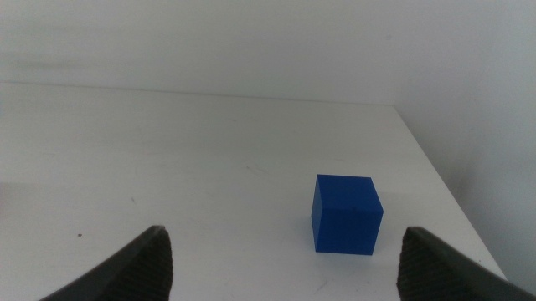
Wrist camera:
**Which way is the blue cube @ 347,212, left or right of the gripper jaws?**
right

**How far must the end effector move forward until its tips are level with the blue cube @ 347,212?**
17.7 centimetres

